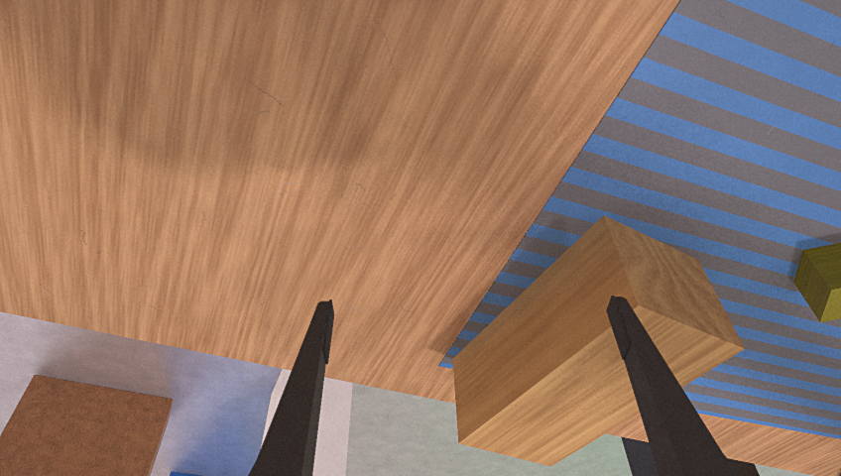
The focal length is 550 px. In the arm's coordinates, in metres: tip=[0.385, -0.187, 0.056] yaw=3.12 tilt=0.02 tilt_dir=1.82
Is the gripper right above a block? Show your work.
Block: at (569, 350)
Spot straight below the gripper: (459, 192)
Gap right in the picture: about 0.037 m
Gap up in the picture: about -0.038 m
Picture right, in the arm's axes = (cos(yaw), sin(yaw)) = (cos(3.12), sin(3.12)) = (-1.000, 0.022)
Picture up, in the arm's axes = (-sin(yaw), cos(yaw)) = (-0.022, -1.000)
Move = gap right * picture right + gap up * picture up = 0.037 * (-1.000, 0.022) + (-0.038) * (-0.022, -1.000) = (-0.036, 0.039) m
Goal = tip + move = (0.385, -0.187) + (-0.036, 0.039) = (0.349, -0.148) m
Length of the move = sqrt((-0.036)^2 + 0.039^2) = 0.053 m
Lined up (within 0.02 m)? 0.053 >= 0.02, so no
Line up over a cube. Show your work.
Cube: at (821, 281)
Spot straight below the gripper: (459, 192)
Gap right in the picture: about 0.134 m
Gap up in the picture: about -0.033 m
Picture right, in the arm's axes = (cos(yaw), sin(yaw)) = (cos(3.12), sin(3.12)) = (-1.000, 0.022)
Picture up, in the arm's axes = (-sin(yaw), cos(yaw)) = (-0.022, -1.000)
Move = gap right * picture right + gap up * picture up = 0.134 * (-1.000, 0.022) + (-0.033) * (-0.022, -1.000) = (-0.133, 0.036) m
Goal = tip + move = (0.385, -0.187) + (-0.133, 0.036) = (0.252, -0.151) m
Length of the move = sqrt((-0.133)^2 + 0.036^2) = 0.138 m
Lined up already (within 0.02 m)? 0.138 >= 0.02, so no
